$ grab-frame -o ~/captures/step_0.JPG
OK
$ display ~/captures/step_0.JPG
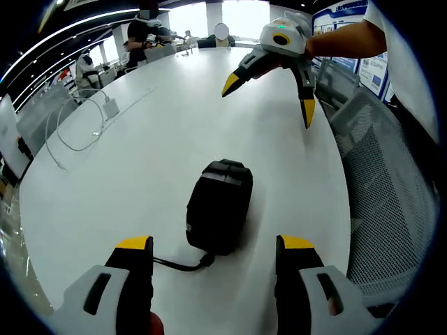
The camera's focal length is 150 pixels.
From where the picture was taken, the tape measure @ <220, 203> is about 10cm away.
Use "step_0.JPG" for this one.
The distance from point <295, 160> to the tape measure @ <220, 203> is 19cm.
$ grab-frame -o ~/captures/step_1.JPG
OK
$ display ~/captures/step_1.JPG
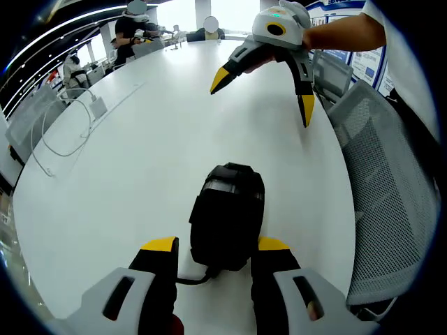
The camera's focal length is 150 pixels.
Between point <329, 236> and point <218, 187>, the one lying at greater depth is point <329, 236>.
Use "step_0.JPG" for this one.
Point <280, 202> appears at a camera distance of 19cm.
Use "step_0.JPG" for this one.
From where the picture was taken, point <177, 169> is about 22cm away.
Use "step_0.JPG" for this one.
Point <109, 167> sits 23cm from the camera.
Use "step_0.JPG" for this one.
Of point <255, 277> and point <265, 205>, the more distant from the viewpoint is point <265, 205>.
